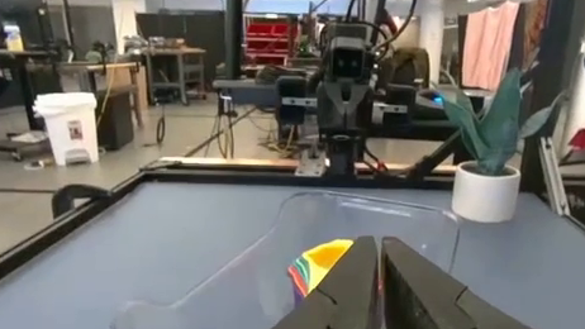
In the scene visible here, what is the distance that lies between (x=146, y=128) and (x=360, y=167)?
497.7 cm

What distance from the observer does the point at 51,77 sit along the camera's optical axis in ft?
15.525

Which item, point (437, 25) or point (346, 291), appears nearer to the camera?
point (346, 291)

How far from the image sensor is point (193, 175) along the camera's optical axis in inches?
33.15

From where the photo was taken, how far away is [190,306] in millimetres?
428

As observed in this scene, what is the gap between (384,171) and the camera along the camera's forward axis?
0.817 metres

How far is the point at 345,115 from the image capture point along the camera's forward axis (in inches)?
21.13

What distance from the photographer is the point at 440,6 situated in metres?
4.244

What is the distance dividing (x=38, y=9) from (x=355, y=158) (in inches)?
195.47

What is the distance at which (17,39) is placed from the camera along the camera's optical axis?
452.1 centimetres

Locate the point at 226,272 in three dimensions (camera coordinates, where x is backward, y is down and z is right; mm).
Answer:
(-489, 128, -77)

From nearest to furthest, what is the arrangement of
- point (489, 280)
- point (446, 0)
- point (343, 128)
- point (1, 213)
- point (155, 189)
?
point (489, 280)
point (343, 128)
point (155, 189)
point (1, 213)
point (446, 0)

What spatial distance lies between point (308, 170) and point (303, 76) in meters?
0.297

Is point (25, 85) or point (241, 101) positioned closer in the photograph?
point (241, 101)

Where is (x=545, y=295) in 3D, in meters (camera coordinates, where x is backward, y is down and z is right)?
(-0.421, 0.146, 0.282)

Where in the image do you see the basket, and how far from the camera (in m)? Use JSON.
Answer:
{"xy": [313, 267], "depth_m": 0.356}

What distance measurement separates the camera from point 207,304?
43.0 cm

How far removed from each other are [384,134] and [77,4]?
5.251 meters
